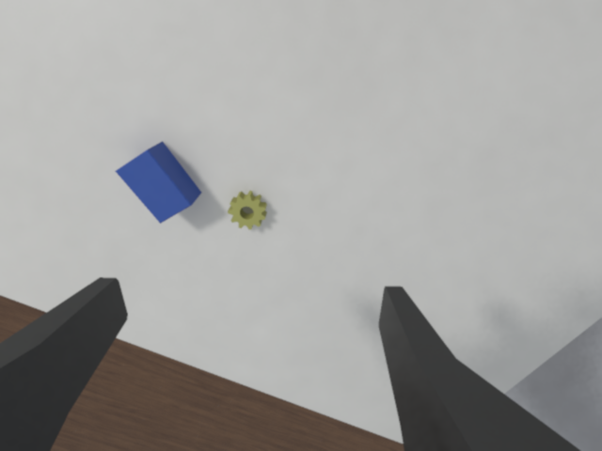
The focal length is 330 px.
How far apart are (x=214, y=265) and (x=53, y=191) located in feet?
0.400

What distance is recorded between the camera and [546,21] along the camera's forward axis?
0.584ft

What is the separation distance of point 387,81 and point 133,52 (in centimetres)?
14.8

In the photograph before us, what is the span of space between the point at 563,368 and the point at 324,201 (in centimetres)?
49.3

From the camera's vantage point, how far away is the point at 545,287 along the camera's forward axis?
0.257 m

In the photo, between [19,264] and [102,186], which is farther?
[19,264]

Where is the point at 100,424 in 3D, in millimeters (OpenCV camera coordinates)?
(-1033, 1023, 1689)

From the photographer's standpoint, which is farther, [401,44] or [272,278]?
[272,278]

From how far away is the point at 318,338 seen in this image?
0.940 ft

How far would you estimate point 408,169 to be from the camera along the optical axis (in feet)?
0.711

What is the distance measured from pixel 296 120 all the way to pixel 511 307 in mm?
227

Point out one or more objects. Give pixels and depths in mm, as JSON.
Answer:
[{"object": "block", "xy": [160, 182], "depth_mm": 199}, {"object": "gear", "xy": [250, 203], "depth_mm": 220}]

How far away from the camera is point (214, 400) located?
1.588 metres

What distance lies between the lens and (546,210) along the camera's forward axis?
228mm

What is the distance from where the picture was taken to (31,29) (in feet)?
0.606

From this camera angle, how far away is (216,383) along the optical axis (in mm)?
1533

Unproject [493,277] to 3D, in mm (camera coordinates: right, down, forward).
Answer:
(149, 40, 254)

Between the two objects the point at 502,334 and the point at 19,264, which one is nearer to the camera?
the point at 19,264
